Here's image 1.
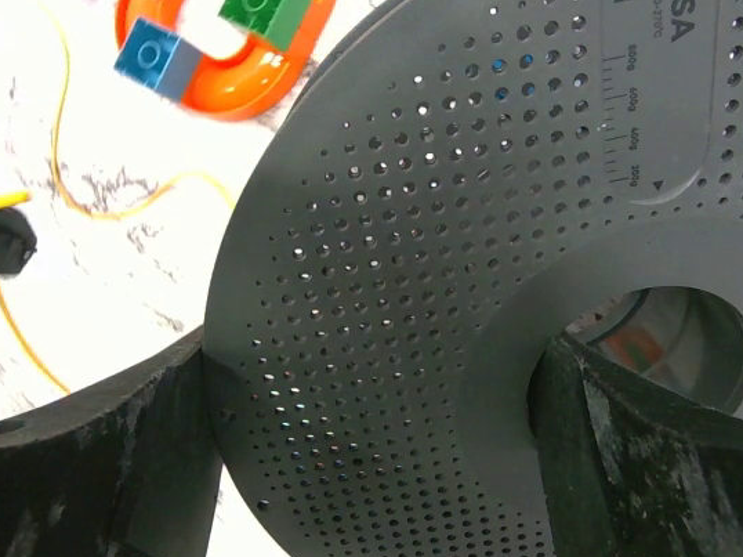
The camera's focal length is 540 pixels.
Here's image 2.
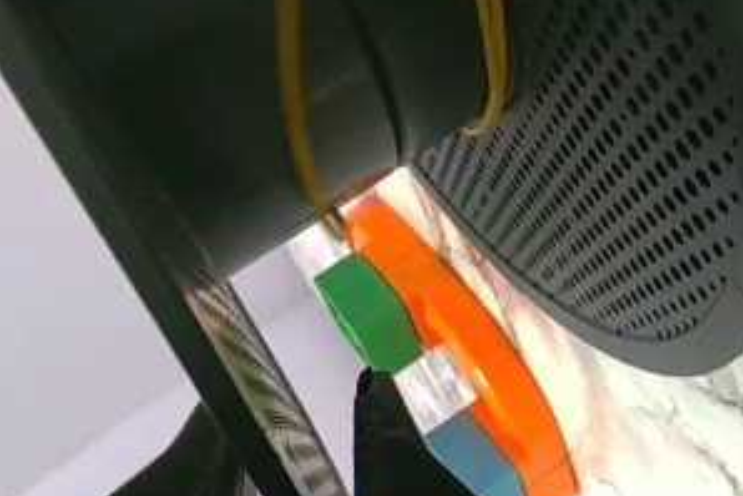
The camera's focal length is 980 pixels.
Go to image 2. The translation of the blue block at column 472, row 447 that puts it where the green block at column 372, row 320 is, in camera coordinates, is 3.5 cm to the left, 4.5 cm up and 1.3 cm back.
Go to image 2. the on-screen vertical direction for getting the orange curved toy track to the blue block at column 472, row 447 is down
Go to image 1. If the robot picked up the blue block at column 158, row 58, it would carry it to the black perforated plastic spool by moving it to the right in the frame.
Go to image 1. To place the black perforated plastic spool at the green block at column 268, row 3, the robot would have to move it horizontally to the left in the image.
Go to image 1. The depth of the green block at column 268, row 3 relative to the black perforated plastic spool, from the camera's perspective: farther.
